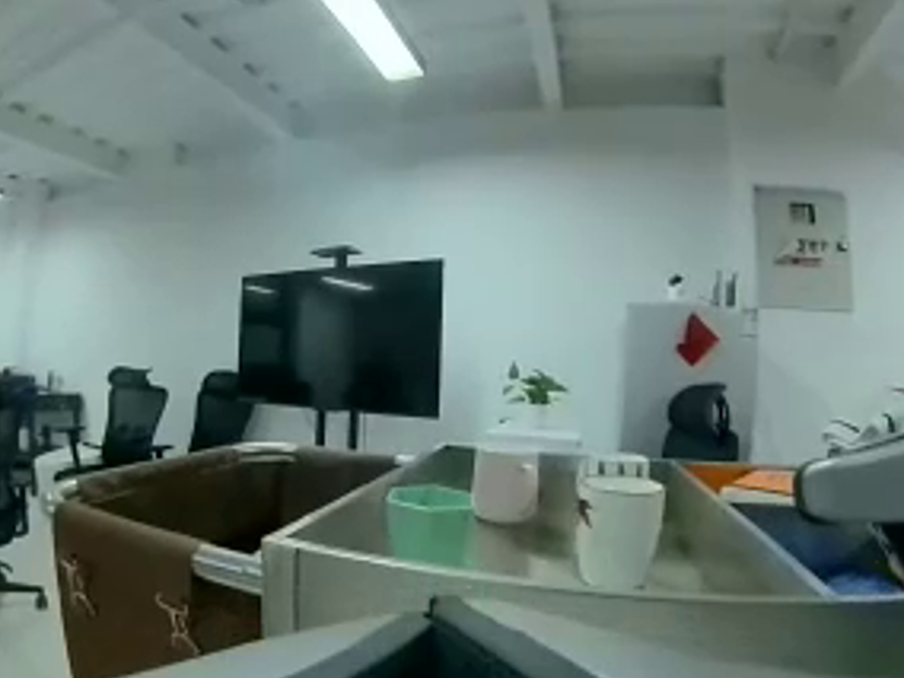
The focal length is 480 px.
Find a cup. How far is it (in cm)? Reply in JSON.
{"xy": [431, 520], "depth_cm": 33.2}
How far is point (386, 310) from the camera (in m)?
2.153
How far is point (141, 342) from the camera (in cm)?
340.3
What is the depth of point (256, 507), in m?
0.720
